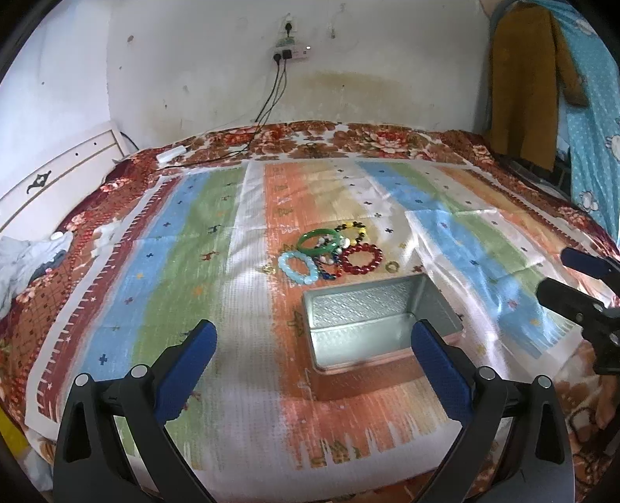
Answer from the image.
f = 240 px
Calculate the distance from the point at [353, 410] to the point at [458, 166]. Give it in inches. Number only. 42.6
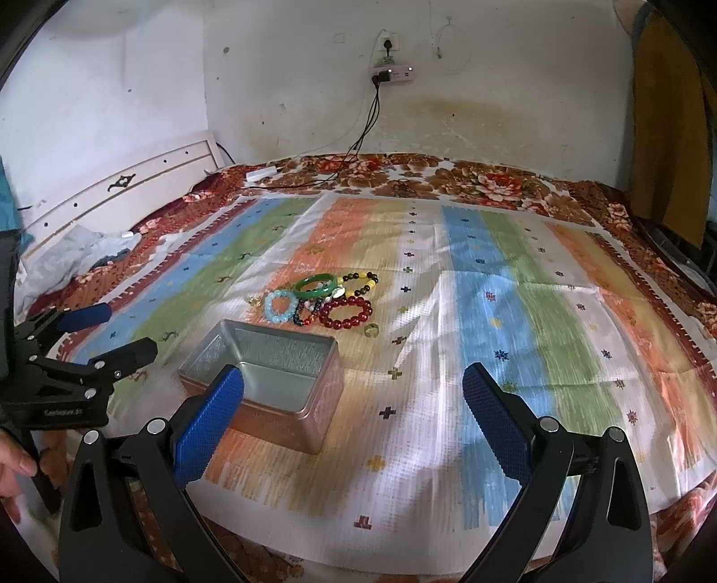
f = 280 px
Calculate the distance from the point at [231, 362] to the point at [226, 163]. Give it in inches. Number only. 52.8
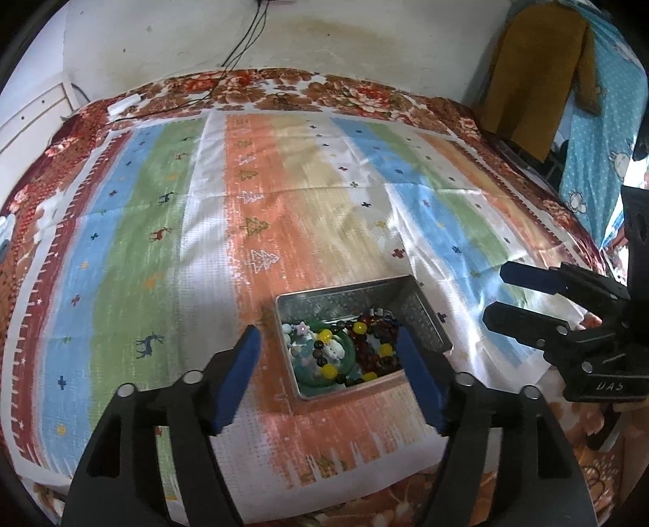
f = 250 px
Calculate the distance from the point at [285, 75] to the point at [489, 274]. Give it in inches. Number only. 38.8
